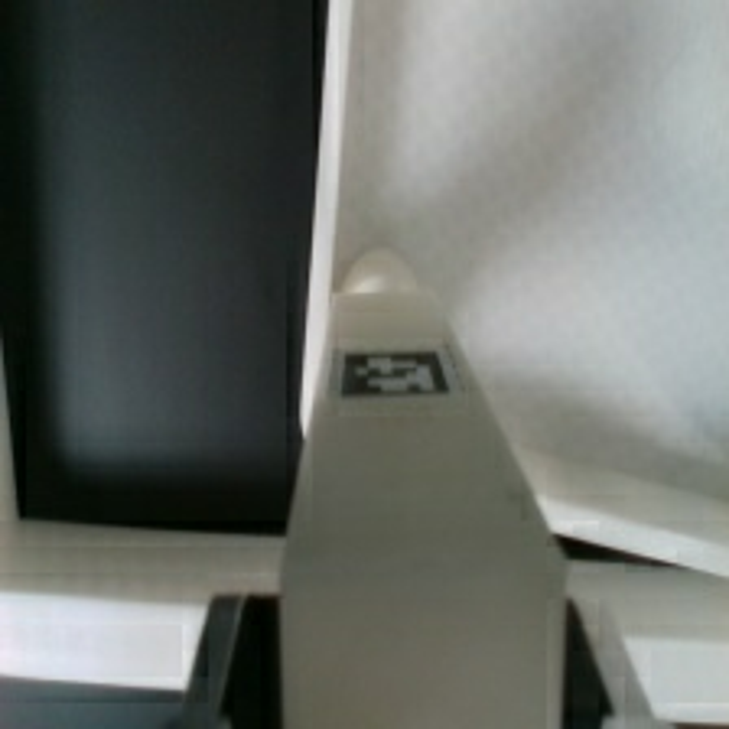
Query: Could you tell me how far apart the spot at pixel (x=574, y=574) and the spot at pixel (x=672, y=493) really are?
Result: 4.2 cm
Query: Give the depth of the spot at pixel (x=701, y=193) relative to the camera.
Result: 18.7 cm
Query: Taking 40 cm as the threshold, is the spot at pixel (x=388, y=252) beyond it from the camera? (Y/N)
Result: N
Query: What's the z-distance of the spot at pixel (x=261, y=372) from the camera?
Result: 19.9 cm
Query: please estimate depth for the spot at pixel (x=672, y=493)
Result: 20.4 cm
